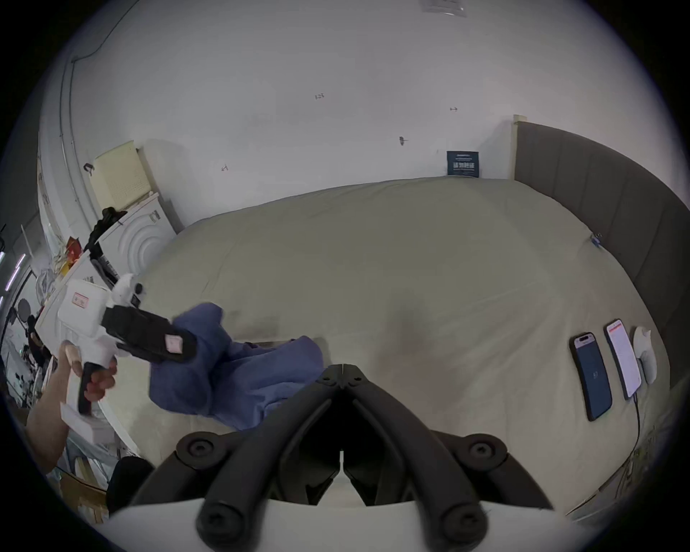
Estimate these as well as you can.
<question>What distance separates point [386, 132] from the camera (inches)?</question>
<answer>30.9 inches.</answer>
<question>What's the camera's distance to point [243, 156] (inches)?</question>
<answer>35.6 inches or so.</answer>
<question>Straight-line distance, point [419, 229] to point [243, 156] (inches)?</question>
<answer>I'd say 39.7 inches.</answer>
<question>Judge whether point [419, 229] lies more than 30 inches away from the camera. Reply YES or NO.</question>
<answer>NO</answer>
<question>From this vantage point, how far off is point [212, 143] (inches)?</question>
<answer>Maybe 33.2 inches.</answer>
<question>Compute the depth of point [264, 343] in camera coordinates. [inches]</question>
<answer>12.7 inches from the camera.</answer>
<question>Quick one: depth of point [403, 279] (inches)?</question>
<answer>Maybe 14.7 inches.</answer>
